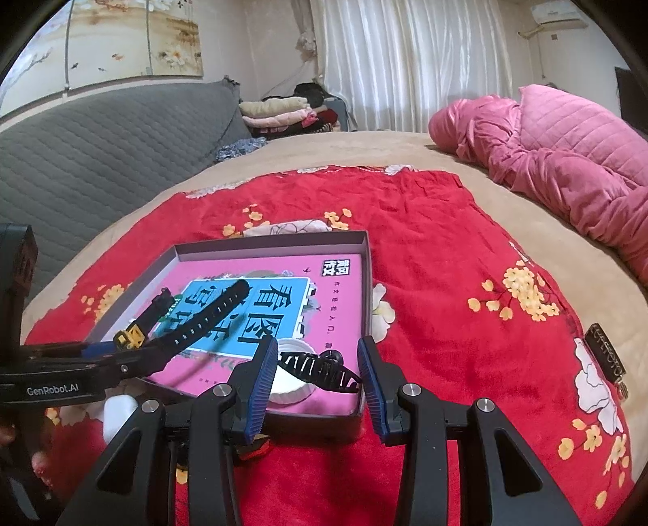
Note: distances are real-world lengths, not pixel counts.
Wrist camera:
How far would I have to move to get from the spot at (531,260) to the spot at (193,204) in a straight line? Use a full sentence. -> Going straight from the spot at (531,260) to the spot at (193,204) covers 72.4 centimeters.
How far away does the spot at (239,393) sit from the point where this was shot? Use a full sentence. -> Looking through the camera, the spot at (239,393) is about 7.6 centimeters away.
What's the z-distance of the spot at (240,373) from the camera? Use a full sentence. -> The spot at (240,373) appears at a camera distance of 8.7 centimeters.
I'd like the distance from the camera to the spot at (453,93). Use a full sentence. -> The camera sees the spot at (453,93) at a depth of 182.7 centimeters.
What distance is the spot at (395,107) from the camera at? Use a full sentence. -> Looking through the camera, the spot at (395,107) is about 207.2 centimeters away.
